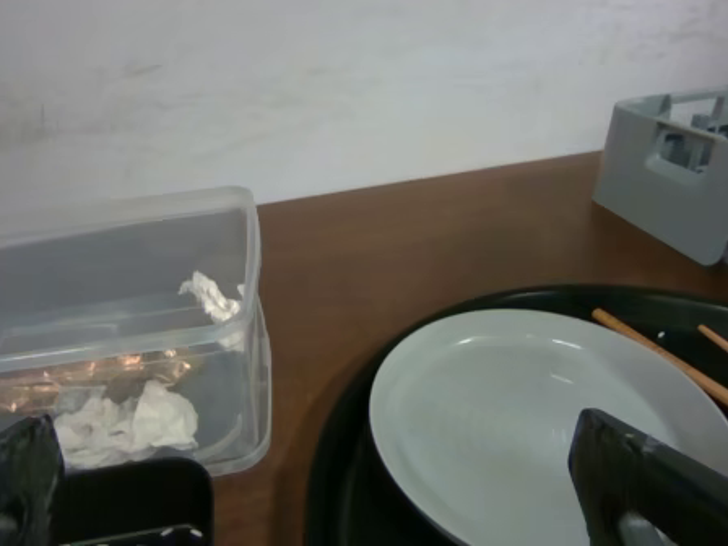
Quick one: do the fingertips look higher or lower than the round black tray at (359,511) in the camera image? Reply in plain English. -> The fingertips are higher in the camera image.
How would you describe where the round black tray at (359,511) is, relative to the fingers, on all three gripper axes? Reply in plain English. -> Approximately 2.1 centimeters right, 16.5 centimeters down and 11.4 centimeters forward.
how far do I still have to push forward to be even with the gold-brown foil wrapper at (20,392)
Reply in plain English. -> The gold-brown foil wrapper: 16.6 centimeters.
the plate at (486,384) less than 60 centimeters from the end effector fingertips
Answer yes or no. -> Yes.
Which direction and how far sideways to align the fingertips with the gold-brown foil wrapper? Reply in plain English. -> 17.3 centimeters left.
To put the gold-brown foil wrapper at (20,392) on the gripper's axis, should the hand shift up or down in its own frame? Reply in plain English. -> To aim directly at the gold-brown foil wrapper at (20,392), the end effector must shift, in its own frame, down.
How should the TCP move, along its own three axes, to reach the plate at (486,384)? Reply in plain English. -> In the end effector's own frame, reaching the plate at (486,384) takes a move of 10.8 centimeters right, 15.2 centimeters down and 19.7 centimeters forward.
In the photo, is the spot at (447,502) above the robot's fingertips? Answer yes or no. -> No.
